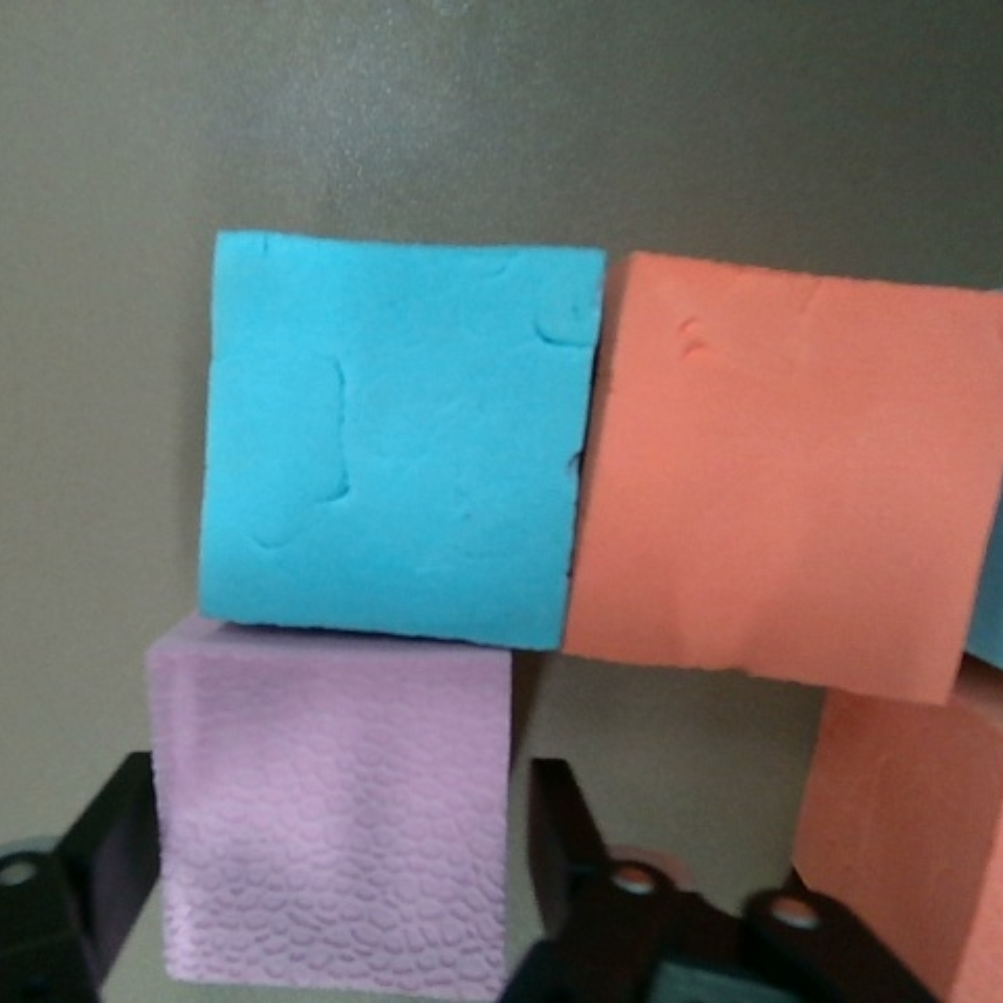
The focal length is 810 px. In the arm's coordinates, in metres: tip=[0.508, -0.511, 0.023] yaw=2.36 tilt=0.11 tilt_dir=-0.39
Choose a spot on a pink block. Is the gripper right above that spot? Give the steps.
Pink block: at (335, 763)
Spot straight below the gripper: (348, 816)
Error right in the picture ≈ 0.004 m
Error up in the picture ≈ 0.028 m
Picture right, in the arm's axes = (cos(yaw), sin(yaw)) = (cos(2.36), sin(2.36)) = (-0.710, 0.704)
Picture up, in the arm's axes = (-sin(yaw), cos(yaw)) = (-0.704, -0.710)
Move = error right * picture right + error up * picture up = 0.004 * (-0.710, 0.704) + 0.028 * (-0.704, -0.710) = (-0.023, -0.017) m
Goal = tip + move = (0.508, -0.511) + (-0.023, -0.017) = (0.485, -0.528) m
Distance to move = sqrt((-0.023)^2 + (-0.017)^2) = 0.029 m
Lined up (within 0.02 m)? 0.029 >= 0.02, so no
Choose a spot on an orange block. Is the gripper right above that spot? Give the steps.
Orange block: at (799, 433)
Spot straight below the gripper: (348, 816)
Error right in the picture ≈ 0.073 m
Error up in the picture ≈ 0.078 m
Picture right, in the arm's axes = (cos(yaw), sin(yaw)) = (cos(2.36), sin(2.36)) = (-0.710, 0.704)
Picture up, in the arm's axes = (-sin(yaw), cos(yaw)) = (-0.704, -0.710)
Move = error right * picture right + error up * picture up = 0.073 * (-0.710, 0.704) + 0.078 * (-0.704, -0.710) = (-0.107, -0.004) m
Goal = tip + move = (0.508, -0.511) + (-0.107, -0.004) = (0.401, -0.515) m
Distance to move = sqrt((-0.107)^2 + (-0.004)^2) = 0.107 m
Lined up (within 0.02 m)? 0.107 >= 0.02, so no
